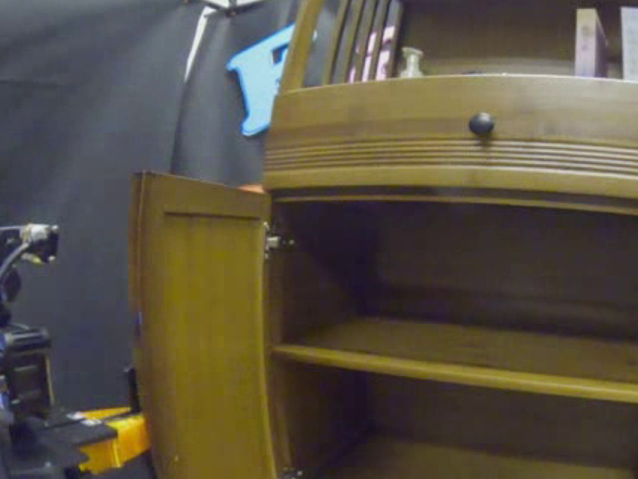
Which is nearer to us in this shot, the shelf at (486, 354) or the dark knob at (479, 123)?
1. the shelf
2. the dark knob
2
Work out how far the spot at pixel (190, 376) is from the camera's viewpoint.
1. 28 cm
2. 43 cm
2
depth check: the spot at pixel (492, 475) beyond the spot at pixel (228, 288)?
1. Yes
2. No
1
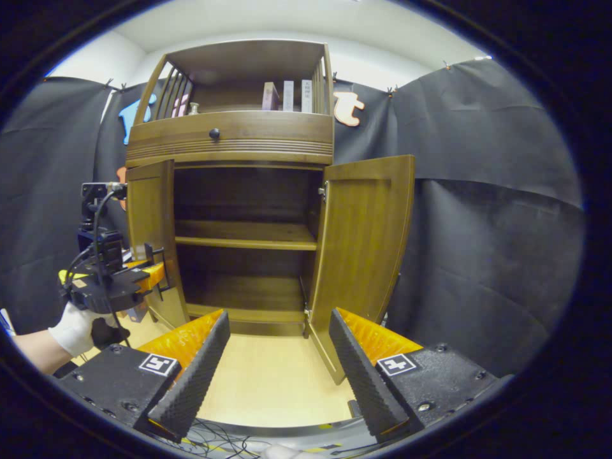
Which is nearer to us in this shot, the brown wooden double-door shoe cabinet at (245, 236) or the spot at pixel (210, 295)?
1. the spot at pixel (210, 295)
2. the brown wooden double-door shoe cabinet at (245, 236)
2
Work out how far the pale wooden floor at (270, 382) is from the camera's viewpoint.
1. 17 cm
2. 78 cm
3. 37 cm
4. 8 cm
3
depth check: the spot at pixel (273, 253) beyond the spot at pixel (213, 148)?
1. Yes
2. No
1
